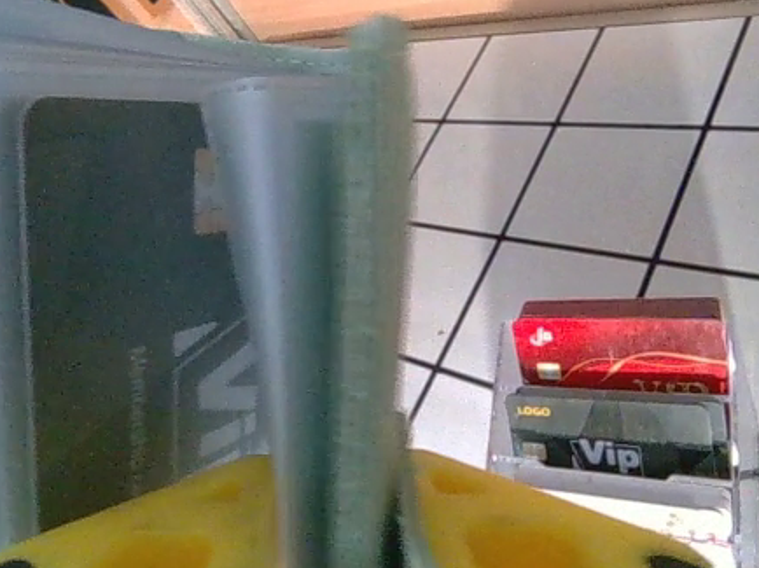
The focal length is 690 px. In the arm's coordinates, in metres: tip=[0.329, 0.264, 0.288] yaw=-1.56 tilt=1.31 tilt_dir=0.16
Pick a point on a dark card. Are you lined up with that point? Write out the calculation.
Dark card: pixel (111, 315)
Spot straight below the gripper: (334, 489)
Offset right in the image ≈ -0.025 m
Offset up in the image ≈ 0.024 m
Image right, in the arm's axes = (cos(yaw), sin(yaw)) = (cos(-1.56), sin(-1.56)) = (0.011, -1.000)
Image up, in the arm's axes = (-sin(yaw), cos(yaw)) = (1.000, 0.011)
Move = offset right × image right + offset up × image up = -0.025 × (0.011, -1.000) + 0.024 × (1.000, 0.011) = (0.024, 0.025) m
Target = tip + move = (0.329, 0.264) + (0.024, 0.025) = (0.353, 0.289) m
Distance to move = √(0.024² + 0.025²) = 0.035 m
Lined up (within 0.02 m)? 0.035 ≥ 0.02, so no
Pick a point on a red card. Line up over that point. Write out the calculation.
Red card: pixel (618, 341)
Spot straight below the gripper: (334, 489)
Offset right in the image ≈ 0.031 m
Offset up in the image ≈ 0.141 m
Image right, in the arm's axes = (cos(yaw), sin(yaw)) = (cos(-1.56), sin(-1.56)) = (0.011, -1.000)
Image up, in the arm's axes = (-sin(yaw), cos(yaw)) = (1.000, 0.011)
Move = offset right × image right + offset up × image up = 0.031 × (0.011, -1.000) + 0.141 × (1.000, 0.011) = (0.141, -0.029) m
Target = tip + move = (0.329, 0.264) + (0.141, -0.029) = (0.470, 0.235) m
Distance to move = √(0.141² + (-0.029)²) = 0.144 m
Lined up before moving (within 0.02 m)? 0.144 ≥ 0.02, so no
